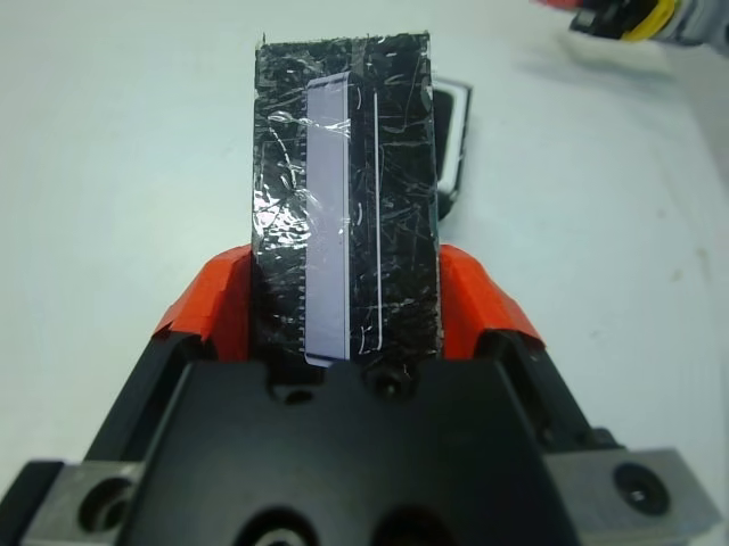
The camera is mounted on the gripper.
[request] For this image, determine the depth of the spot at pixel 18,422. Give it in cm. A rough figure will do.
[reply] 13
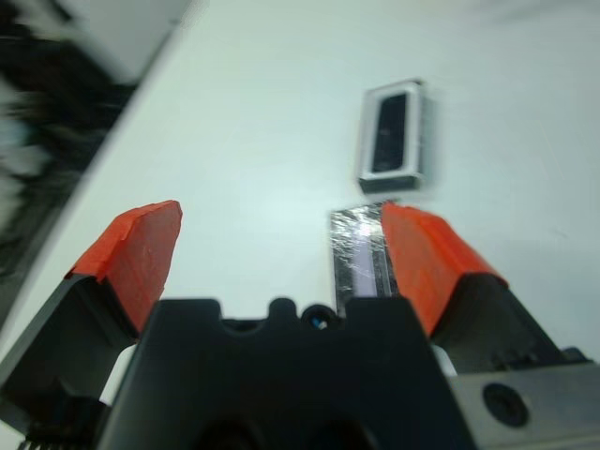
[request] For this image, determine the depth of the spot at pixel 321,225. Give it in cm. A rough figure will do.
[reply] 29
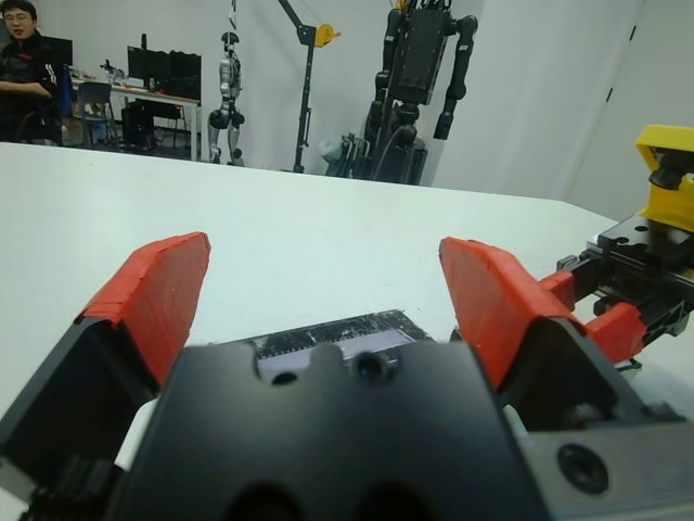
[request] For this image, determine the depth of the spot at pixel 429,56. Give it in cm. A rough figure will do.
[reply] 161
